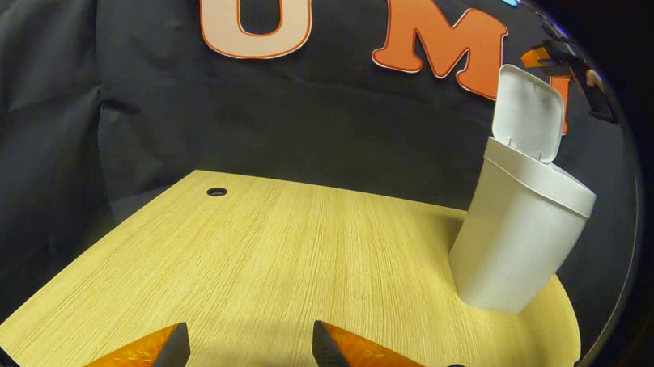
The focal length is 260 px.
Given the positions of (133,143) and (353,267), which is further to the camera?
(133,143)

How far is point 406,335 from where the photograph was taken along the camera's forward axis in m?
0.271

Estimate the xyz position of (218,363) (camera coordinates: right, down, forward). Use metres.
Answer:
(-0.097, 0.208, 0.185)

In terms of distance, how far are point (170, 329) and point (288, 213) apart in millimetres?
415

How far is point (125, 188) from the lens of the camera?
557 millimetres

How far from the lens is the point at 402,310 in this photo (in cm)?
31.6

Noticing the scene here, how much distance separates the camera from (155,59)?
49.8 cm

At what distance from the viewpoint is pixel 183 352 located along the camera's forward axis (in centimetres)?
9.8

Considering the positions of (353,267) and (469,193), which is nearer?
(353,267)

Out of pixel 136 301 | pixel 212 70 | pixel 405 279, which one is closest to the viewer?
pixel 136 301

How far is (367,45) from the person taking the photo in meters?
0.513

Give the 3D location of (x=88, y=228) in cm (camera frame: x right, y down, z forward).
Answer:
(-60.2, 11.4, 44.5)

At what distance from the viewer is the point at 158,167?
0.617 m

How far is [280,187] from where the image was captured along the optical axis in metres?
0.639

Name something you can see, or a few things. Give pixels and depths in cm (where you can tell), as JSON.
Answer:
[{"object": "pale wooden desktop", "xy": [282, 267], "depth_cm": 35.9}, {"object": "white plastic garbage bin", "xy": [513, 241]}]

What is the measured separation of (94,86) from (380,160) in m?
0.785

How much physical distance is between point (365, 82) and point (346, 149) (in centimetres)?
19.2

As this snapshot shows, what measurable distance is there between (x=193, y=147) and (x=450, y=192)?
72.2 centimetres
